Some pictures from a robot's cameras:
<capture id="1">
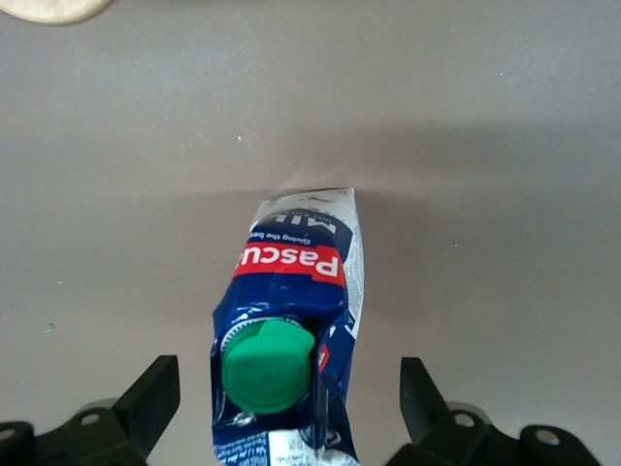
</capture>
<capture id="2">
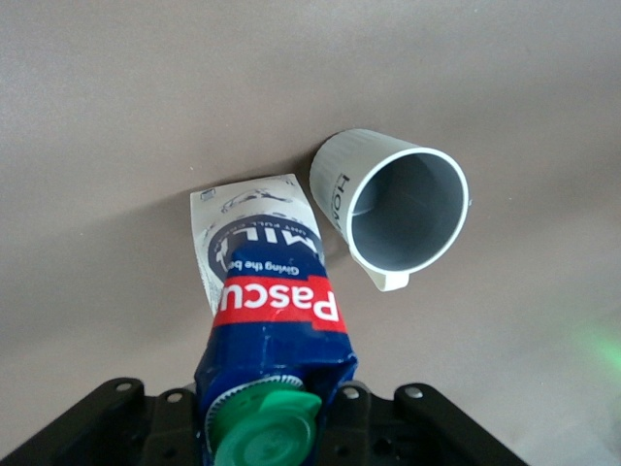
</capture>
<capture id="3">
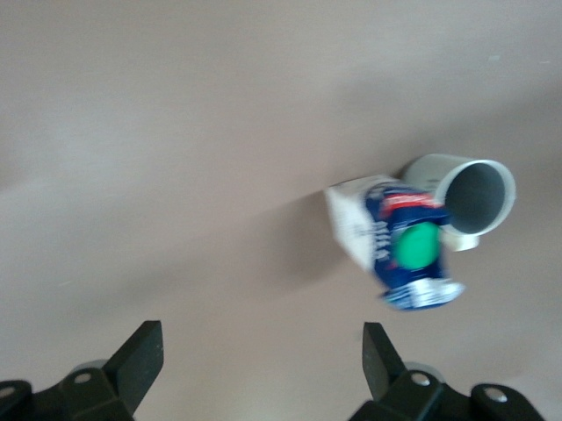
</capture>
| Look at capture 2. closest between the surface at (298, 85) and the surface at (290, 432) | the surface at (290, 432) |
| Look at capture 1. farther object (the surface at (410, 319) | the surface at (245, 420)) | the surface at (410, 319) |
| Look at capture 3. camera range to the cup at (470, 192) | 41.4 centimetres |
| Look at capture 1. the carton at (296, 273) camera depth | 13.8 centimetres |
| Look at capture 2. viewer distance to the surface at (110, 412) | 9.6 centimetres |
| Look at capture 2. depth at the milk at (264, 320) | 11.3 centimetres |
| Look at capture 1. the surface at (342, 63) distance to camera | 27.1 centimetres |
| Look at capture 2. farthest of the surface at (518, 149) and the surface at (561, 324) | the surface at (561, 324) |
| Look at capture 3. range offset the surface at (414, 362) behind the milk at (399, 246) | 25.5 centimetres |
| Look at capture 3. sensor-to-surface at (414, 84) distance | 40.9 centimetres |
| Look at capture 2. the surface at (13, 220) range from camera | 25.6 centimetres |
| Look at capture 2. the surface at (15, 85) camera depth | 22.7 centimetres |
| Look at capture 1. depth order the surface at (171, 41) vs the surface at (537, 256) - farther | the surface at (537, 256) |
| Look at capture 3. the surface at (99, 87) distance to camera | 37.9 centimetres |
